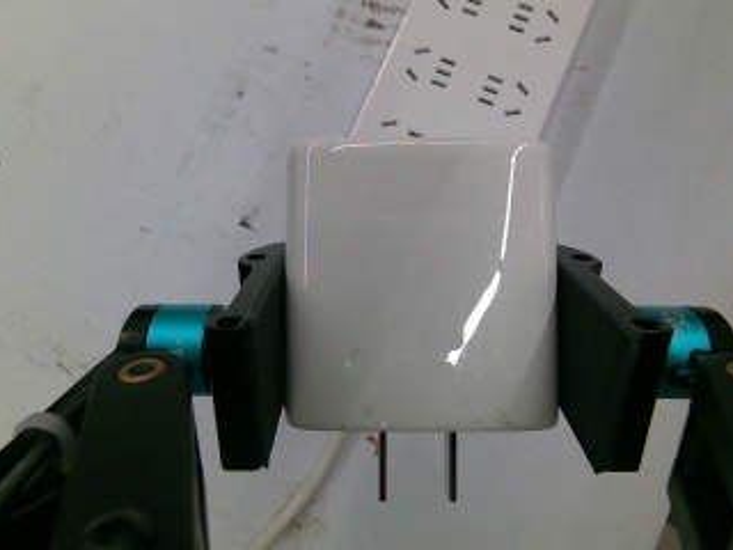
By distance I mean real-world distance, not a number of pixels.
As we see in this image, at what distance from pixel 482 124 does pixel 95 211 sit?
8.56 inches

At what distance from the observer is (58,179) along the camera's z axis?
0.29 meters

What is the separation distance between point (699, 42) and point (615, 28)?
46 mm

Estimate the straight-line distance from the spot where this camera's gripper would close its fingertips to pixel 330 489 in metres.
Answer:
0.17

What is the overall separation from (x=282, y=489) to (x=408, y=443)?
6.9 cm

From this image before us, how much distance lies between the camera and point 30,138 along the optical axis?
11.42 inches

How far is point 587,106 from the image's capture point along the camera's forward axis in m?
0.27

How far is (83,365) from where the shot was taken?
0.27 m

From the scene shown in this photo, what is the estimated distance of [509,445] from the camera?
250mm

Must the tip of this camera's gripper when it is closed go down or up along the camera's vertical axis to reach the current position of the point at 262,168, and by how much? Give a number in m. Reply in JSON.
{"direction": "up", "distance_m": 0.067}

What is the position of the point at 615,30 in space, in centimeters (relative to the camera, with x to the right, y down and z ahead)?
(13.9, -13.7, 27.6)

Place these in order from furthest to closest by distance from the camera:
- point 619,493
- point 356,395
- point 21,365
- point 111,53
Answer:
point 111,53 > point 21,365 > point 619,493 > point 356,395

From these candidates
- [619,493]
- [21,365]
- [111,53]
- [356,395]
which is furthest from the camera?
[111,53]

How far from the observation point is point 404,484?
0.823 feet

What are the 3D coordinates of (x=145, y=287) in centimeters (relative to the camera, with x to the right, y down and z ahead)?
(-12.1, 0.7, 27.3)

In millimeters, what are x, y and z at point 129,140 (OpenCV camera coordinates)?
(-136, -77, 286)

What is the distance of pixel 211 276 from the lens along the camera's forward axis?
0.27 m

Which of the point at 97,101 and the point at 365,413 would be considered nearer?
the point at 365,413

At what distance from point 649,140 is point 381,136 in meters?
0.15

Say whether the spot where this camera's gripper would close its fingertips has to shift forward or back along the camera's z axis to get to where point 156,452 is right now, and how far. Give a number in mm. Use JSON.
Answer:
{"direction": "back", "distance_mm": 57}

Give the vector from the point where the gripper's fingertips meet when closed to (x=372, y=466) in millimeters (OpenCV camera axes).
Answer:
(-7, 90, 140)

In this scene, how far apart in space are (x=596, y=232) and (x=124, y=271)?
257 mm

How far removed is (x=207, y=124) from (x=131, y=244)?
0.08 m

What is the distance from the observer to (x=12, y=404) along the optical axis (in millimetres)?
270

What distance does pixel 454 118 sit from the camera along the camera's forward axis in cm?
24.5

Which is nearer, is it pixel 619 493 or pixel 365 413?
pixel 365 413

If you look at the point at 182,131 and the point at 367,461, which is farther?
the point at 182,131
